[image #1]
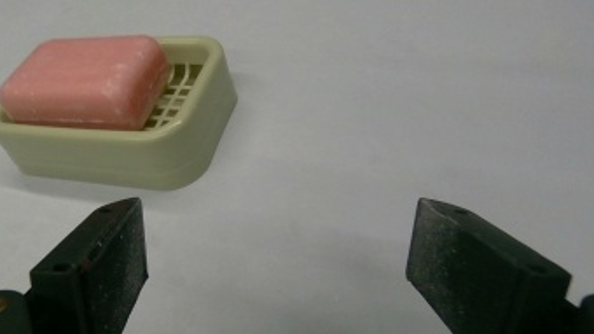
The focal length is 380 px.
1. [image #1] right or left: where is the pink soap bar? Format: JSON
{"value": "left"}
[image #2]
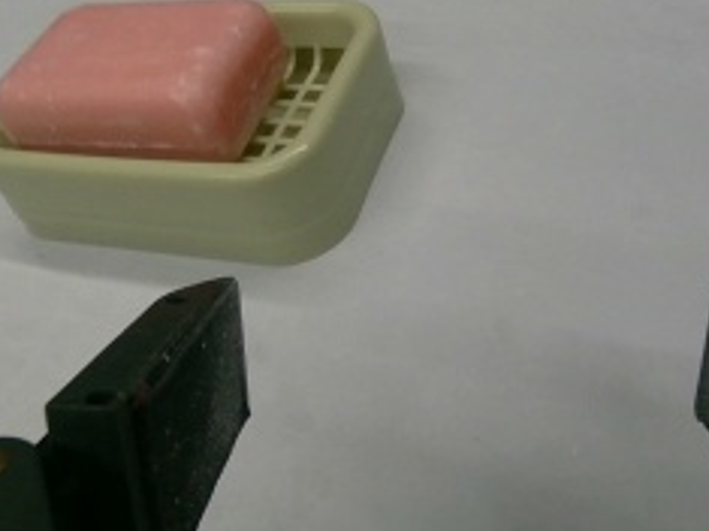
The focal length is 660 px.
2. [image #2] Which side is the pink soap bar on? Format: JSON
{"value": "left"}
